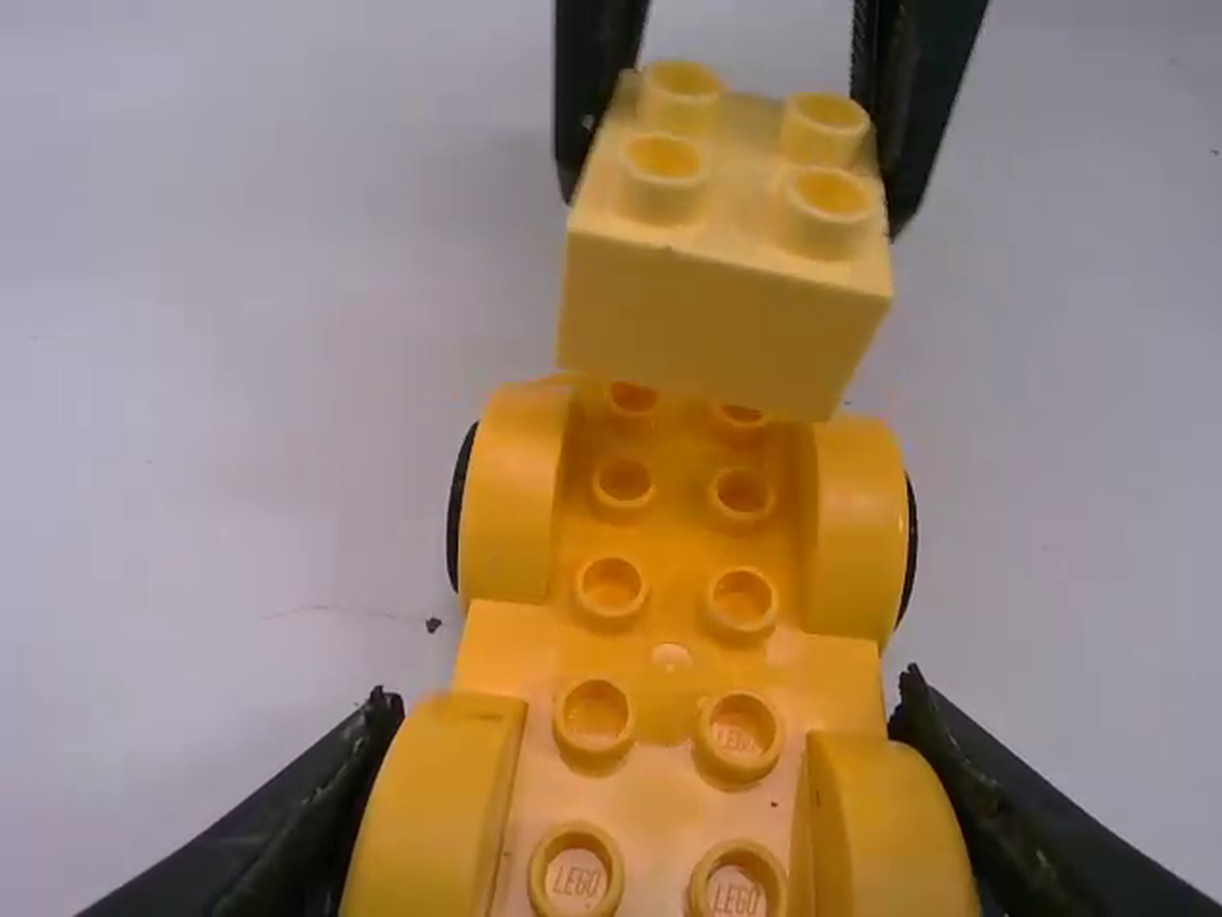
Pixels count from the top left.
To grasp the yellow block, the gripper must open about 3 cm.
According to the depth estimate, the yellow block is 7 cm from the camera.
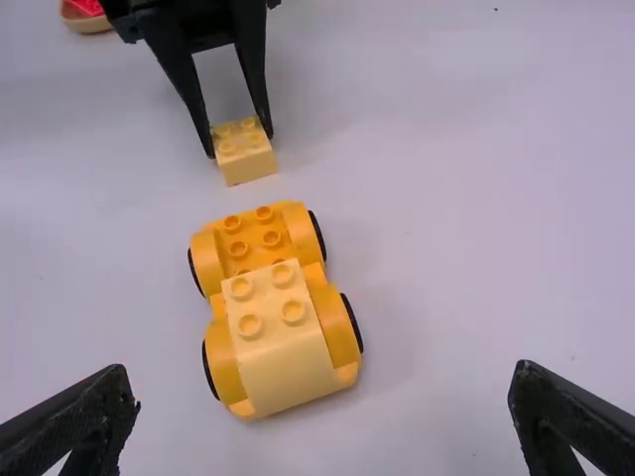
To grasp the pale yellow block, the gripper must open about 3 cm.
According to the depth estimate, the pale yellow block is 14 cm from the camera.
